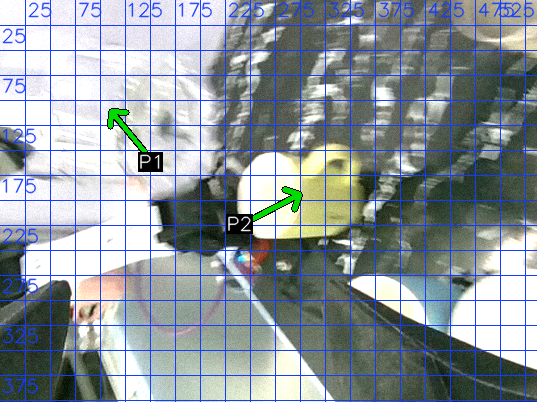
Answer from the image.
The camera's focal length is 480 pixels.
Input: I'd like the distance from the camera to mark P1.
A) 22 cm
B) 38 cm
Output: A
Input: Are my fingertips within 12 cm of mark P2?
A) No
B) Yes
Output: A
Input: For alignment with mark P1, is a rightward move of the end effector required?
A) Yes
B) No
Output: B
